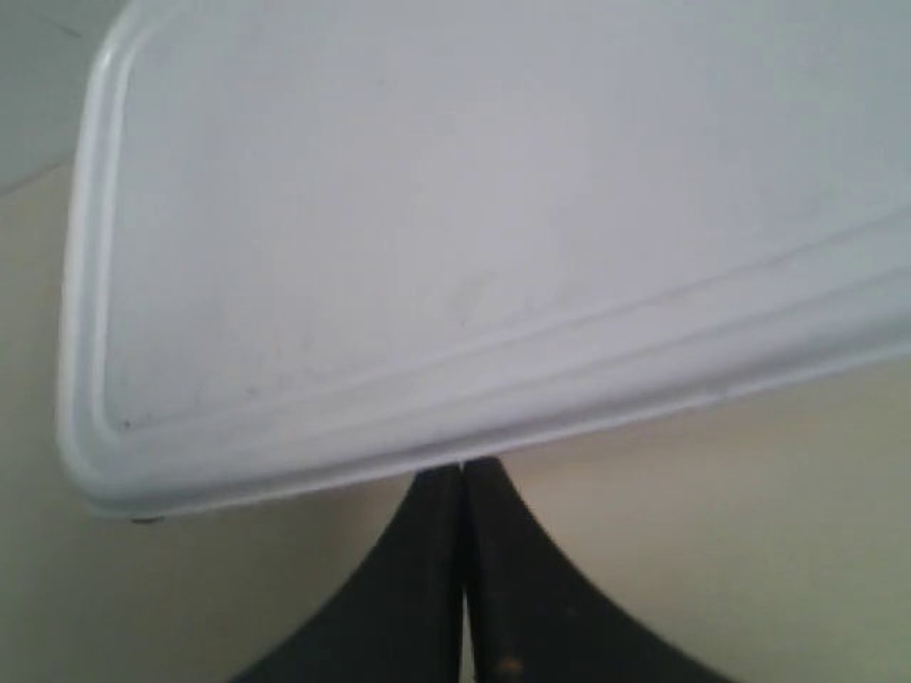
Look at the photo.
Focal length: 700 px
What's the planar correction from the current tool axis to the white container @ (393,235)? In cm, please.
Move 1.6 cm left and 3.1 cm up.

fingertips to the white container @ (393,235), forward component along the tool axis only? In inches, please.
Around 2.9 in to go.

